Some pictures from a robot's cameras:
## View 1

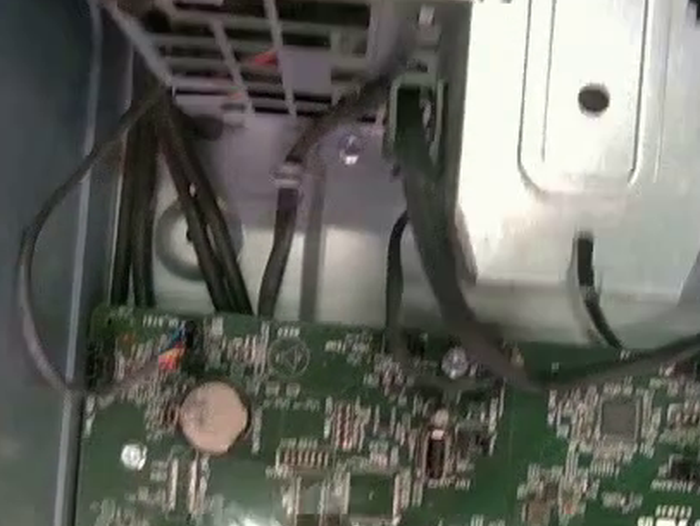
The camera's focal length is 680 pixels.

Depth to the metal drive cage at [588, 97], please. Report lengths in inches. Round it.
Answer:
5 inches from the camera.
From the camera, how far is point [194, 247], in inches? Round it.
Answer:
Around 9 inches.
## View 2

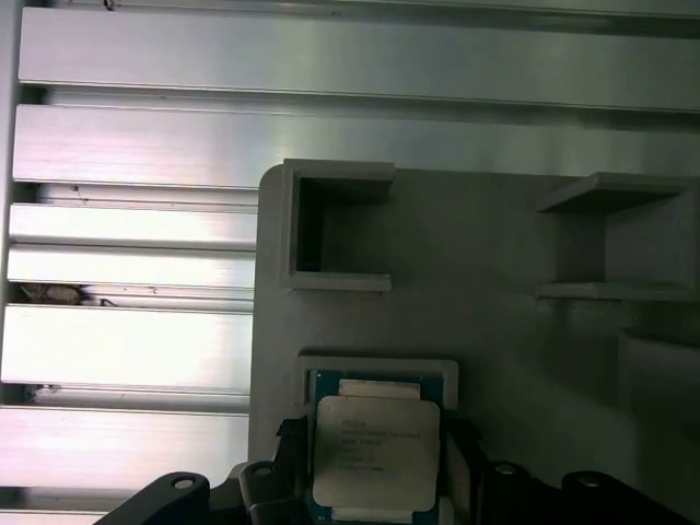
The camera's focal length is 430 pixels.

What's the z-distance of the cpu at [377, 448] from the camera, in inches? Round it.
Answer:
I'd say 6 inches.
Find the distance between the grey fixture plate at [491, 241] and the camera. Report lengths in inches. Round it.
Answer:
Maybe 7 inches.
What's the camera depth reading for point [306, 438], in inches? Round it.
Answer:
Point [306, 438] sits about 5 inches away.
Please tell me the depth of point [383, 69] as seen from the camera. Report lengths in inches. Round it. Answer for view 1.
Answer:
Close to 7 inches.
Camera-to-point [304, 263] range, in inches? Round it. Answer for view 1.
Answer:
Around 9 inches.
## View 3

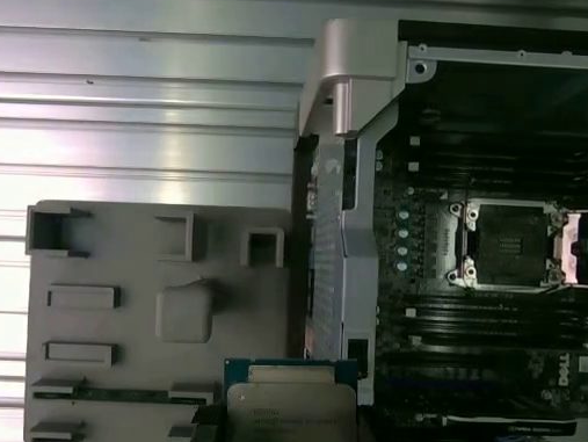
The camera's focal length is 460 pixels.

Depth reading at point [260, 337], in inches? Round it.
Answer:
It's roughly 15 inches from the lens.
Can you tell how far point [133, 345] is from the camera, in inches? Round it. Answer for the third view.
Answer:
14 inches from the camera.
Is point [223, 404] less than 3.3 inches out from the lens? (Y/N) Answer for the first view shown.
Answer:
N.
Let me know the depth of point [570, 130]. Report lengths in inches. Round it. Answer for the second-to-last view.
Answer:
Close to 7 inches.
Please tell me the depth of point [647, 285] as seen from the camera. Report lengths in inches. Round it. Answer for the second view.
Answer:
5 inches from the camera.
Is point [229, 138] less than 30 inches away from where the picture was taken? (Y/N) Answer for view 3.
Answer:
Y.
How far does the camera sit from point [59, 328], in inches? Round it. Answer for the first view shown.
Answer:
Estimated at 8 inches.
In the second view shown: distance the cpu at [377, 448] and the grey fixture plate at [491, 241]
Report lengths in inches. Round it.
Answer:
The distance is about 3 inches.
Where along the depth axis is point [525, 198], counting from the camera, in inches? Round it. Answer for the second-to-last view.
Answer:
Maybe 7 inches.
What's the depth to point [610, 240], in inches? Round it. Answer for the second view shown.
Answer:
6 inches, roughly.
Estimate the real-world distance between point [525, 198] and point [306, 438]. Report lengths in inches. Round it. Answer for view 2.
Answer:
5 inches
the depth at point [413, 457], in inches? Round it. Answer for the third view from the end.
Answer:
Close to 8 inches.
